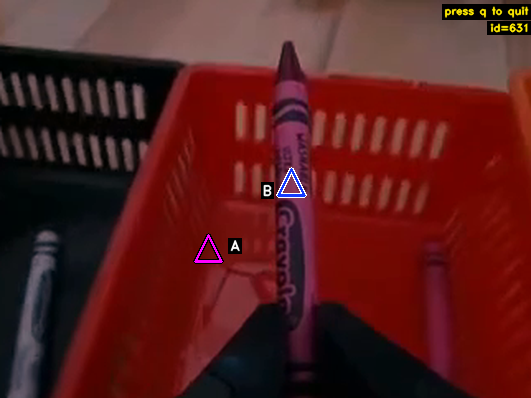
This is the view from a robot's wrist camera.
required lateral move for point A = left
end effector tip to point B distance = 0.03 metres
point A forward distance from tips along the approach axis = 0.09 metres
